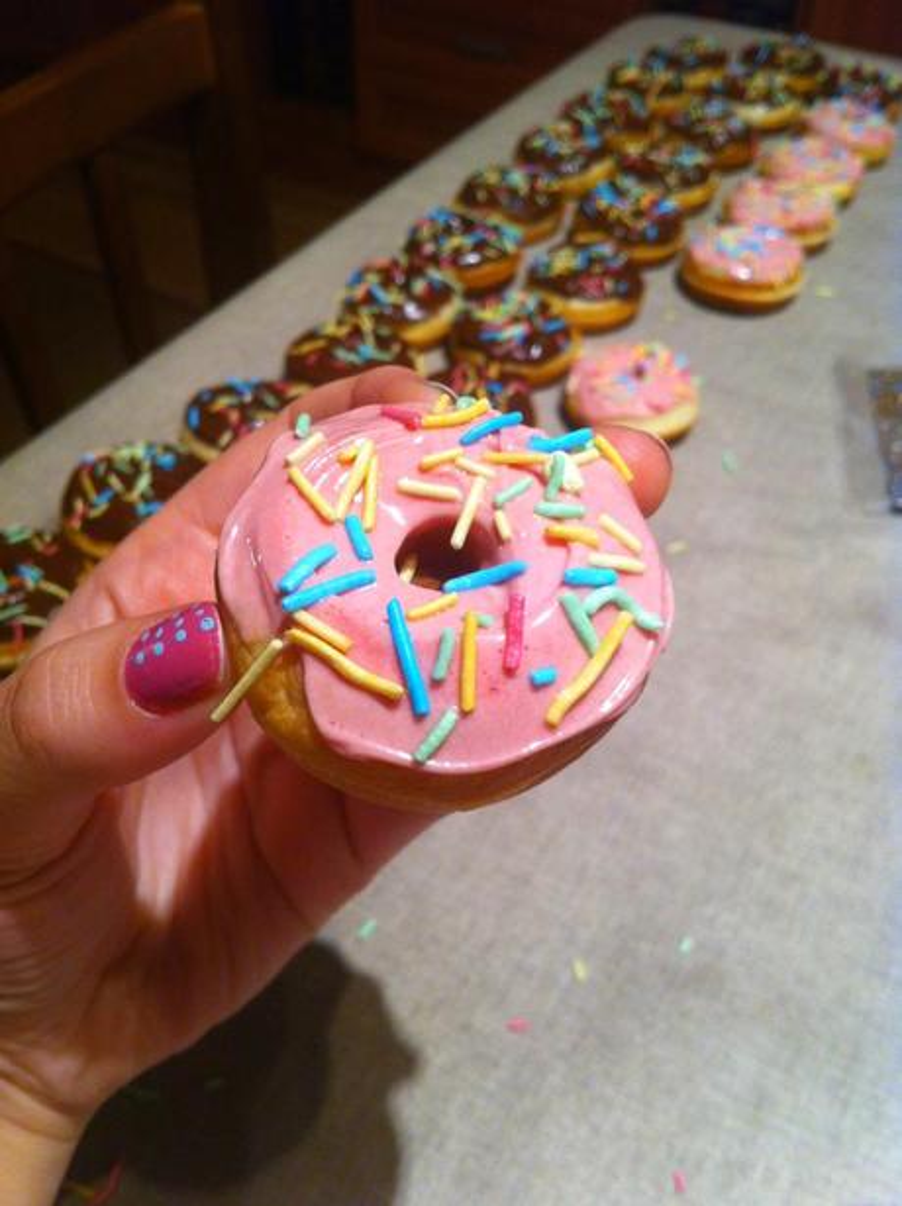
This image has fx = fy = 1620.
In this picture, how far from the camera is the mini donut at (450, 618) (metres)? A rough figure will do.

0.21

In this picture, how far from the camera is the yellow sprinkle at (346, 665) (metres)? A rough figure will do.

0.21

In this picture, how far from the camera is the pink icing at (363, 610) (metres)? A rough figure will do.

0.21

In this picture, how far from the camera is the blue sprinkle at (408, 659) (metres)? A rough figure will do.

0.21

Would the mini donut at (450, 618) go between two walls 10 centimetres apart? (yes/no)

yes

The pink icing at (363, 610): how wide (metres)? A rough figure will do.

0.06

